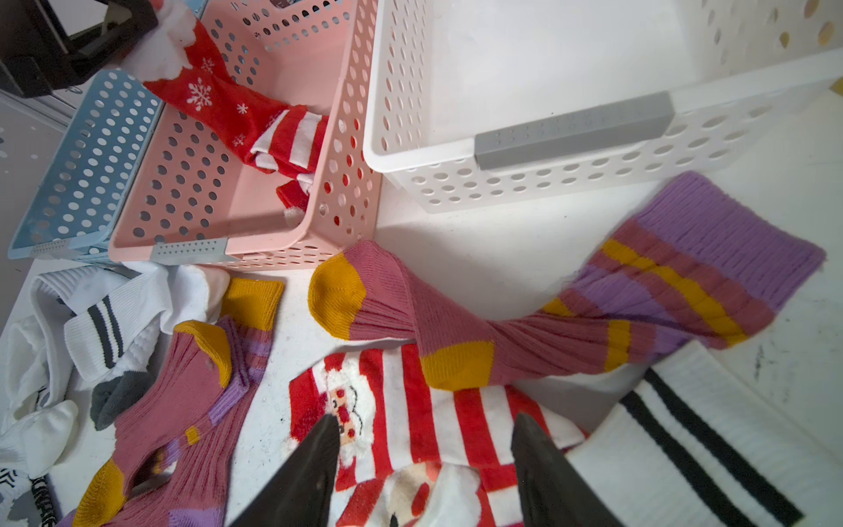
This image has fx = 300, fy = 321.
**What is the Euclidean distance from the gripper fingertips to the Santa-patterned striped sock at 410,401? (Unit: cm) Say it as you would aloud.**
ten centimetres

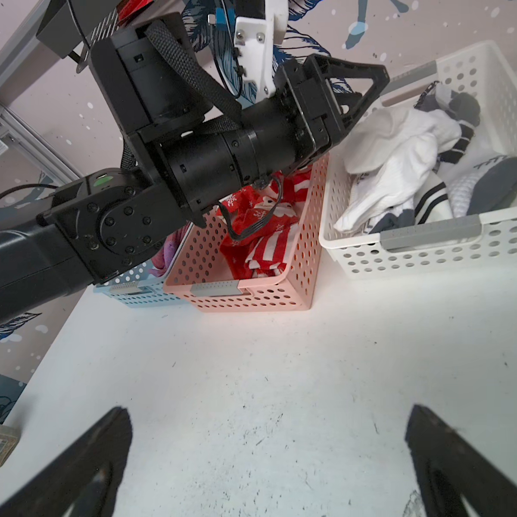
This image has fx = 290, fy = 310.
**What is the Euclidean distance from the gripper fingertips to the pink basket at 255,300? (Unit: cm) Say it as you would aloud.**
twenty-nine centimetres

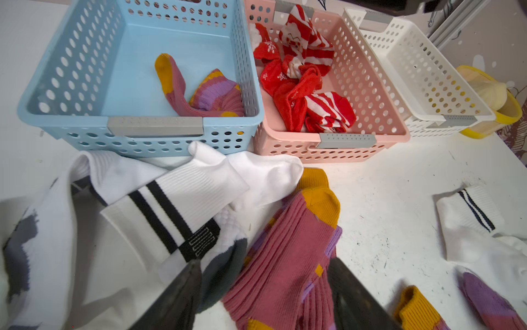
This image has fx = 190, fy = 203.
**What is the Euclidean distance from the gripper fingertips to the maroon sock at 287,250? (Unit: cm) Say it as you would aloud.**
twelve centimetres

